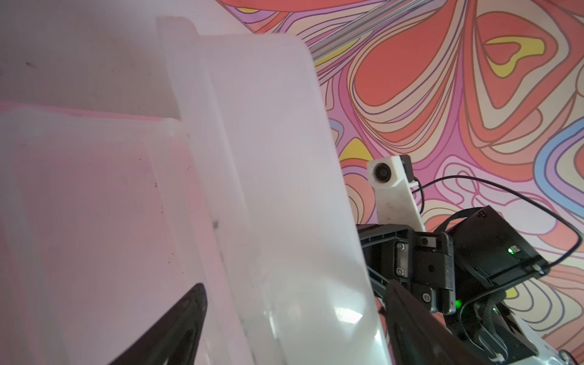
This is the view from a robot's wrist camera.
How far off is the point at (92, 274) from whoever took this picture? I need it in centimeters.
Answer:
~16.2 cm
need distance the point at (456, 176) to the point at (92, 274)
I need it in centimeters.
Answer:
~71.0 cm
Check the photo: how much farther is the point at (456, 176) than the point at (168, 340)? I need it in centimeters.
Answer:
~47.8 cm
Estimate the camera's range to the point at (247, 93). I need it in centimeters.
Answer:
~7.4 cm
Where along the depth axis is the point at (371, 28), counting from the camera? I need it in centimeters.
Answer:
~59.9 cm
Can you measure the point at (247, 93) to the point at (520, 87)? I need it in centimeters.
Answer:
~70.6 cm
